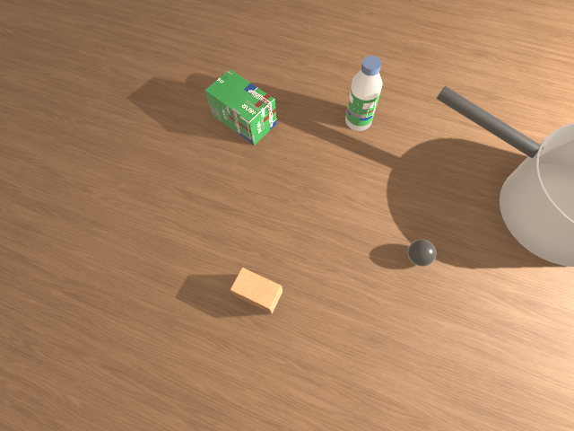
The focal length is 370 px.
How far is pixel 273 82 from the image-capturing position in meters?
0.766

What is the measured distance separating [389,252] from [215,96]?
0.409 metres

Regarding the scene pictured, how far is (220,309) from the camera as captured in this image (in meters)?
0.580

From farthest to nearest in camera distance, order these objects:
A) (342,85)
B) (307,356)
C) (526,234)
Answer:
(342,85) → (526,234) → (307,356)

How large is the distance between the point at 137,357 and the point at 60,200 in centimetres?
32.4

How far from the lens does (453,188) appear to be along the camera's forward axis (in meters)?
0.654

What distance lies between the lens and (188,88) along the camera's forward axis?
765 mm

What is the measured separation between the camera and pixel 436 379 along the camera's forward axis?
531mm

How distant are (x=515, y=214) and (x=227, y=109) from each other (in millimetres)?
516

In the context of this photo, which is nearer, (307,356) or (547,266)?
(307,356)

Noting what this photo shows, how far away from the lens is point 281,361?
546mm

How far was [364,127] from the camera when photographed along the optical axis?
0.701 m

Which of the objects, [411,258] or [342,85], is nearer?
[411,258]

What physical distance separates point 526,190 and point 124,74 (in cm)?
79.1

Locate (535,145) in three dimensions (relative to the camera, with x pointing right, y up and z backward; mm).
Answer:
(371, 104, -550)

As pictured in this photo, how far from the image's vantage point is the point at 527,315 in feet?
1.847

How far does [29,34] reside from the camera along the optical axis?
844 mm

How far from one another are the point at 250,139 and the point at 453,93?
350mm

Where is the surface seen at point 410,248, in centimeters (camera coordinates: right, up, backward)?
(19.5, -5.2, -58.2)

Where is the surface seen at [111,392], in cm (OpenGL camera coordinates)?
(-25.5, -25.7, -53.6)

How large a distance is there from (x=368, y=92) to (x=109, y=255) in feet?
1.685

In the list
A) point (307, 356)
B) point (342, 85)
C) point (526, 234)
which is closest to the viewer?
point (307, 356)

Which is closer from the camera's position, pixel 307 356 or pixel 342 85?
pixel 307 356
